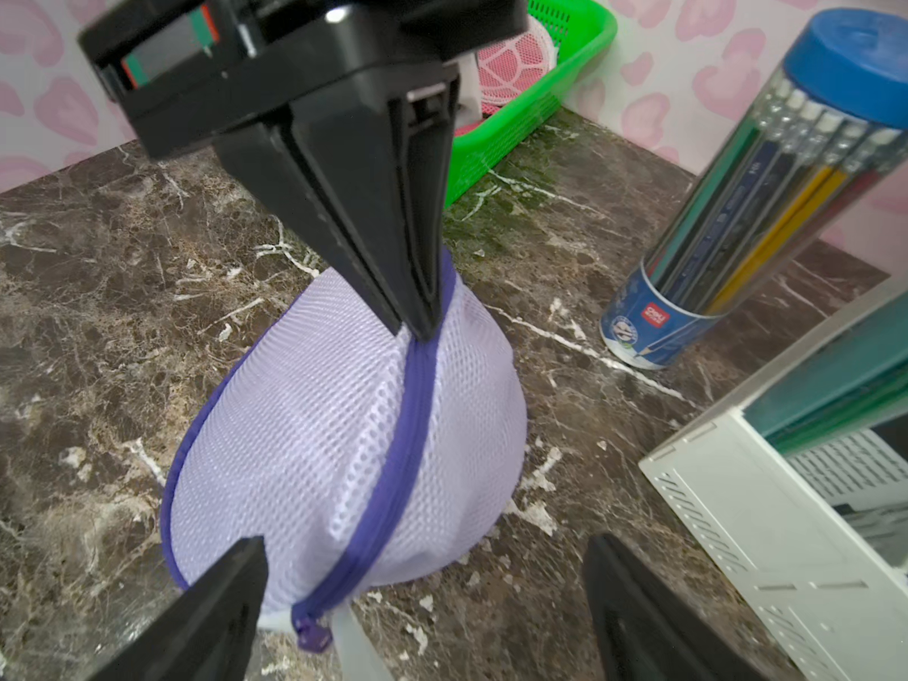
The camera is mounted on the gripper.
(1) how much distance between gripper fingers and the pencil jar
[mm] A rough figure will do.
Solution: 233 mm.
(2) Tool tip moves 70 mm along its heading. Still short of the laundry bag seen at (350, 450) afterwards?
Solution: No.
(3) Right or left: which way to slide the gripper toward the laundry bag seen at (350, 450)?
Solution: Left.
